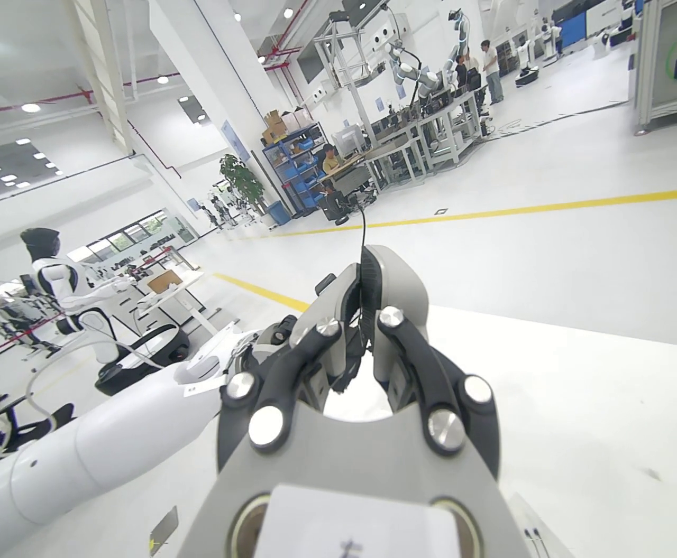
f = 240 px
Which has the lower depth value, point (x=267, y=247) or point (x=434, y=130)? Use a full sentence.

The nearer to the camera, of point (x=267, y=247) and point (x=434, y=130), is point (x=434, y=130).

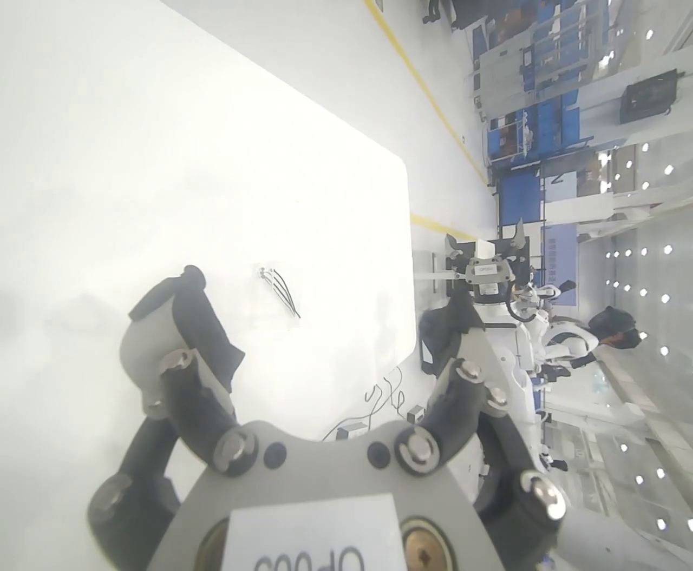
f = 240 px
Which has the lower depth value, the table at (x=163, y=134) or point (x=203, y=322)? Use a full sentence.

The nearer to the camera, of the table at (x=163, y=134) and point (x=203, y=322), is point (x=203, y=322).

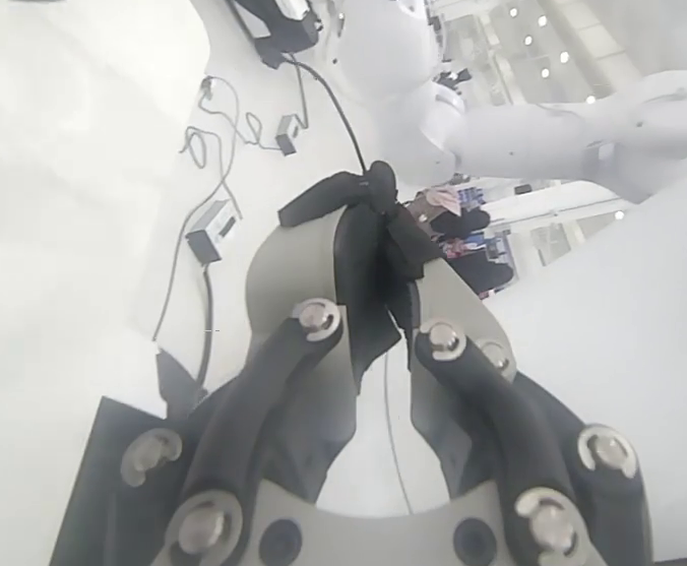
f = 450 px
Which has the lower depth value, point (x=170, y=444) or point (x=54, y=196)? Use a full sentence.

The nearer to the camera, of point (x=170, y=444) and point (x=54, y=196), is point (x=170, y=444).

